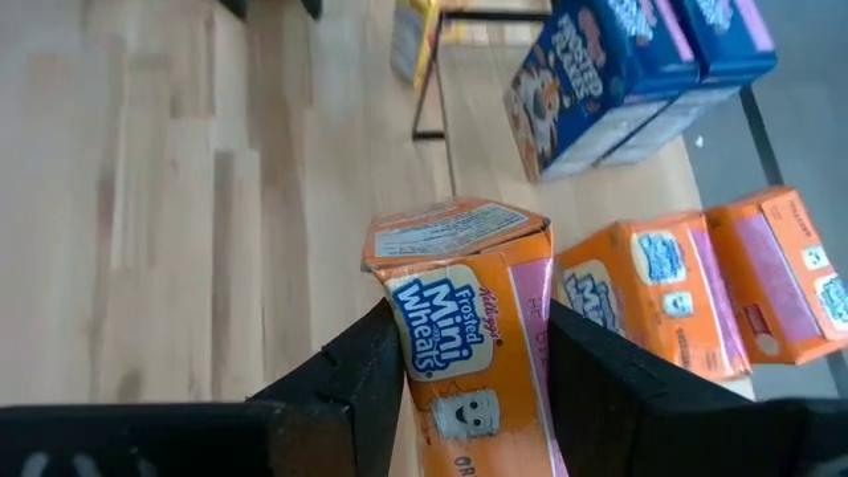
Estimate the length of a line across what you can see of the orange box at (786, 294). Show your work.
Real size ≈ 7.2 cm
Edges: (754, 195), (808, 359)
Size in pixels = √((808 − 754)² + (359 − 195)²) = 173 px
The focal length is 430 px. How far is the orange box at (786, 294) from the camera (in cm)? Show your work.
Depth = focal length × real size ÷ size in pixels = 430 × 7.2 ÷ 173 = 17.9 cm
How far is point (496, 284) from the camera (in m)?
0.087
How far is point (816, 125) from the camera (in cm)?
178.3
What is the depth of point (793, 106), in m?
1.790
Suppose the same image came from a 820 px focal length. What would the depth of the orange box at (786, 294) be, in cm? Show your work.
Depth = focal length × real size ÷ size in pixels = 820 × 7.2 ÷ 173 = 34.1 cm
